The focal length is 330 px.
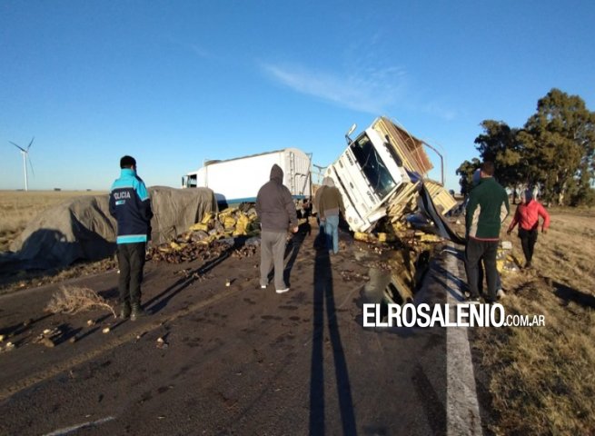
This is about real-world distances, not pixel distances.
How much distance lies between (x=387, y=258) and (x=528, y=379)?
17.8ft

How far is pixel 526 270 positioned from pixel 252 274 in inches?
226

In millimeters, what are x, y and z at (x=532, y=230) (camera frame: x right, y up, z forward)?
(5103, -266, 7234)

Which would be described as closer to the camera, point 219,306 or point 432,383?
point 432,383

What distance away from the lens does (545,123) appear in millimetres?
33156

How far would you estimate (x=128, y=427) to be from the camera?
8.07 feet

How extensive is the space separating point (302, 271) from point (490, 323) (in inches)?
146

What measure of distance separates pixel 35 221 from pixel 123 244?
599cm

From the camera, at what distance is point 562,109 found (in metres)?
33.9

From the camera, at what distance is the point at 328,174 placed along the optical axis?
11711 millimetres

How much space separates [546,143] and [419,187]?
3074 centimetres

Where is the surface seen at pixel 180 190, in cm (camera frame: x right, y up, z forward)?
(-448, 106, 1274)

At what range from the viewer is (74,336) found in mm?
4023

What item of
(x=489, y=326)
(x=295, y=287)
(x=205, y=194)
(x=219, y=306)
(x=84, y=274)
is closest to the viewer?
(x=489, y=326)

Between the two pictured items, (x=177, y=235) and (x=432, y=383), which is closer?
(x=432, y=383)

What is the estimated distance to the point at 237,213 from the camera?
1335cm

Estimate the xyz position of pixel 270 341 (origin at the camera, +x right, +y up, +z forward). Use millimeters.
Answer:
(-316, -1426, 3865)

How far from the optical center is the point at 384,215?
1054 centimetres

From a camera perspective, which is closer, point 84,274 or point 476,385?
point 476,385

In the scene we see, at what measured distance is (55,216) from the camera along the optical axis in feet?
28.3

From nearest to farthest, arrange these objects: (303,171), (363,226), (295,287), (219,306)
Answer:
1. (219,306)
2. (295,287)
3. (363,226)
4. (303,171)

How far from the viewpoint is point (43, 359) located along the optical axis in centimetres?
354

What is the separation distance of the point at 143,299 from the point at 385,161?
7.53 meters
